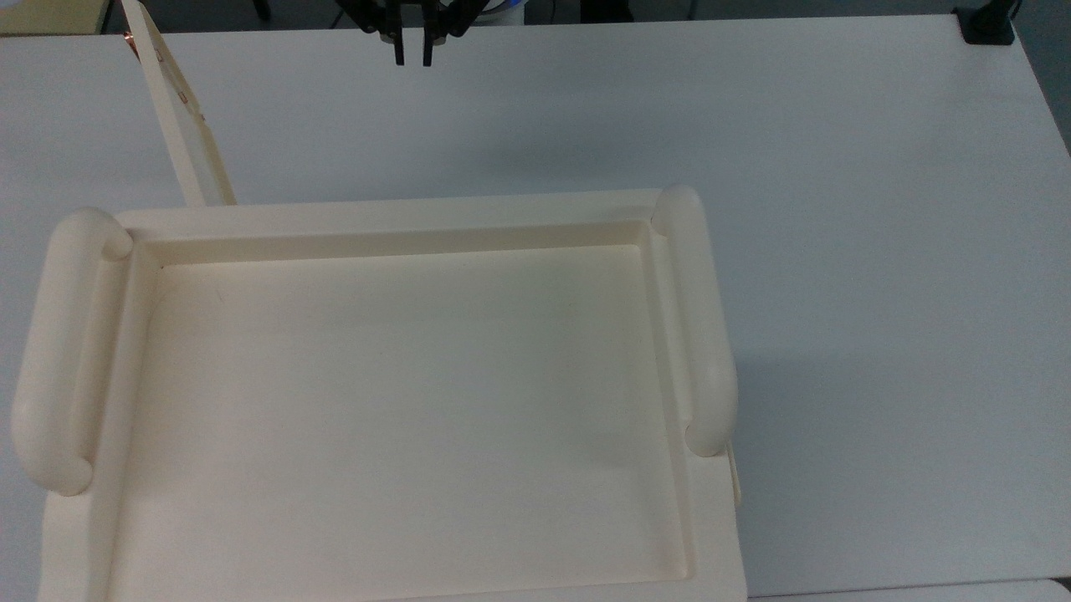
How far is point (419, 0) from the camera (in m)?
0.608
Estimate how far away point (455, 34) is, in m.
0.643
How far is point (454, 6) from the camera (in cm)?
64.2
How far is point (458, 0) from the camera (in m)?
0.630
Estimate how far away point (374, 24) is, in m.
0.630
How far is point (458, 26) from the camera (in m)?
0.637
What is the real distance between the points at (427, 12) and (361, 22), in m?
0.060
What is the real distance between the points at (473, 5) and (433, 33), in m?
0.048
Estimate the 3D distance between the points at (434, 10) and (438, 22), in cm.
3.0
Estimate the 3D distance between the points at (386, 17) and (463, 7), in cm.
6.4
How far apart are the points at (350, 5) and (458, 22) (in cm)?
8.9
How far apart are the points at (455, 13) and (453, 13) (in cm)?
0.2
